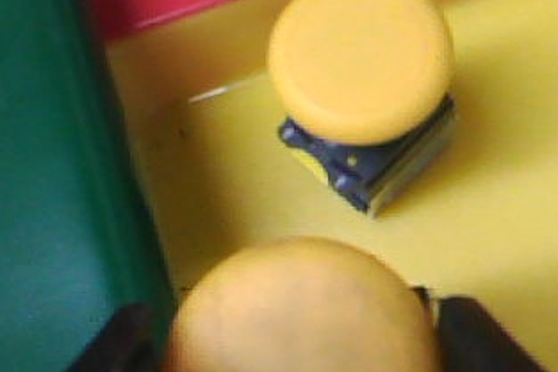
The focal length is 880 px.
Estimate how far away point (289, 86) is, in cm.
18.0
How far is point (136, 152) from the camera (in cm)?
20.0
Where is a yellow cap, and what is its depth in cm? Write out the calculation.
Location: (361, 52)
Edge pixels: (268, 57), (451, 57)
Apparent span = 451 - 268 = 183 px
Physical span: about 3.8 cm
Distance from the camera = focal length * physical span / apparent span = 880 * 3.8 / 183 = 18.3 cm
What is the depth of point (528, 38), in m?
0.256
